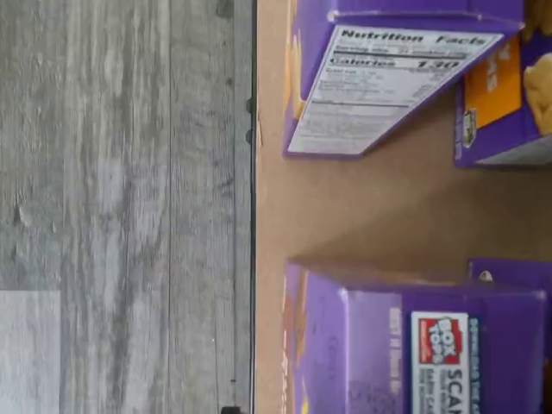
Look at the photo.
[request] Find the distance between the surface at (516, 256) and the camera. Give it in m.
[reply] about 0.321m
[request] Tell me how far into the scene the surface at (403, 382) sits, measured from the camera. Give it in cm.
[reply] about 11.4cm
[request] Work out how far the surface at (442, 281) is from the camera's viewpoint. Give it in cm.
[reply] about 13.8cm
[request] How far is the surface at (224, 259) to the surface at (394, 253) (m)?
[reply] about 0.128m
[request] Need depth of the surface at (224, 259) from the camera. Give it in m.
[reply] about 0.381m
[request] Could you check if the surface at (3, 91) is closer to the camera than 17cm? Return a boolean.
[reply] false
